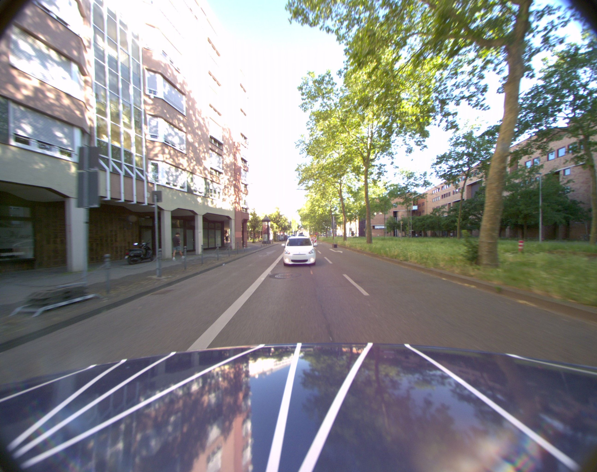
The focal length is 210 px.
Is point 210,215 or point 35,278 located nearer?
point 35,278

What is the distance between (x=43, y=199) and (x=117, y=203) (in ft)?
7.58

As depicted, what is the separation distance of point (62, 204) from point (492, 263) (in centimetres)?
1843

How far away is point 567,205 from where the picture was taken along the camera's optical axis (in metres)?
30.1

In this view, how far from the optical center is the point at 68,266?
34.2 feet

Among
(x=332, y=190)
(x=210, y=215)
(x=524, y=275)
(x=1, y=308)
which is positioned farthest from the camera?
(x=332, y=190)

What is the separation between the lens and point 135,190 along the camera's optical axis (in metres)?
11.3

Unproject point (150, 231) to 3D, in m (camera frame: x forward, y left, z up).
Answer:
(16.06, 11.45, 0.56)

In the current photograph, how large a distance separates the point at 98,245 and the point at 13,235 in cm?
310

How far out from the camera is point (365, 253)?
15237 mm

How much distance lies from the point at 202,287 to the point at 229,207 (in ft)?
48.1

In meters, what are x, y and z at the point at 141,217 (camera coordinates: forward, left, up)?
(15.12, 11.44, 1.46)

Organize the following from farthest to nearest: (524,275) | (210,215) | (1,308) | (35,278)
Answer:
(210,215) → (35,278) → (524,275) → (1,308)

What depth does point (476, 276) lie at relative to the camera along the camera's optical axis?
6542 millimetres

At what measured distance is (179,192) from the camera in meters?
14.3

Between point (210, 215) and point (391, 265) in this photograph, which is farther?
point (210, 215)

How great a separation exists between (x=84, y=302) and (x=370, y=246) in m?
16.3

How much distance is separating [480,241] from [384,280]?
364 cm

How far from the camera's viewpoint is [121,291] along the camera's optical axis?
633 centimetres

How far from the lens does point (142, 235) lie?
53.1 ft

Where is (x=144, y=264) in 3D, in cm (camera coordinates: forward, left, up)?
(1207, 892, -151)

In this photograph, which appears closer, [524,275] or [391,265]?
[524,275]

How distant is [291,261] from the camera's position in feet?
33.4
